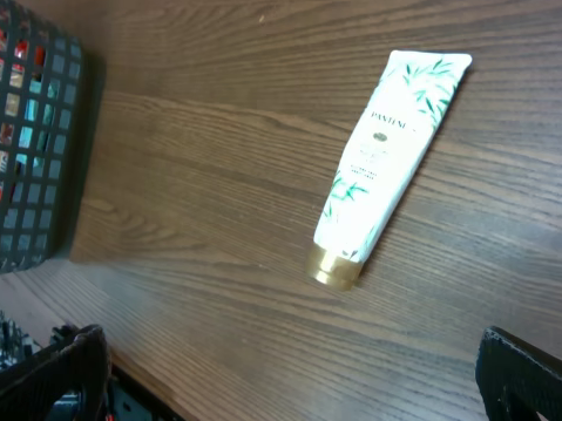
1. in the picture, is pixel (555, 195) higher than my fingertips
yes
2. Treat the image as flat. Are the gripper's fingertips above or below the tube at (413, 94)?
below
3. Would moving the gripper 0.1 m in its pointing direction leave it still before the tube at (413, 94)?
yes
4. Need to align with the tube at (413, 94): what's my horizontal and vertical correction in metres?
0.099 m to the right and 0.027 m up
